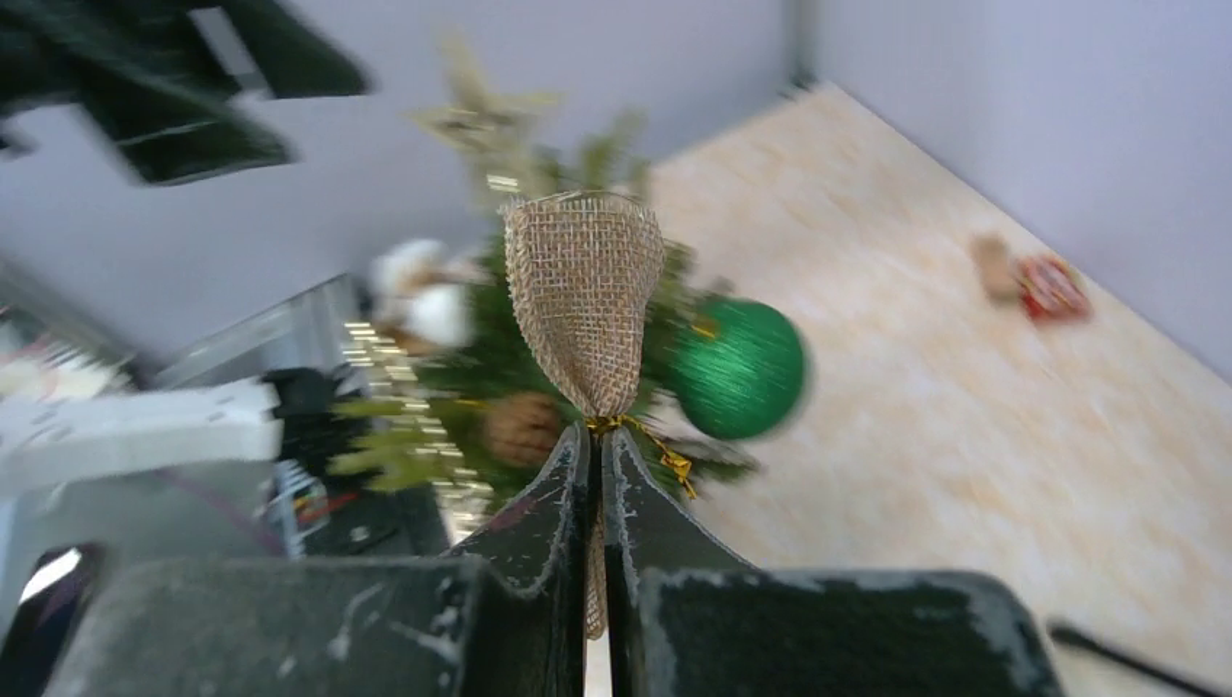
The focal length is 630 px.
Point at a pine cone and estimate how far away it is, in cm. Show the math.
Pixel: (523, 420)
Opposite edges: (523, 392), (523, 466)
Apparent size = 466 − 392 = 74 px
Real size ≈ 3.6 cm
Distance = focal length × real size ÷ apparent size = 630 × 3.6 ÷ 74 = 30.6 cm
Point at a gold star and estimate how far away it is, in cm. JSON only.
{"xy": [485, 124], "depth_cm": 26.9}
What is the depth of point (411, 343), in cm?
31.6
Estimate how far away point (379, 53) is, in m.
0.69
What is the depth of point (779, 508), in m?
0.58
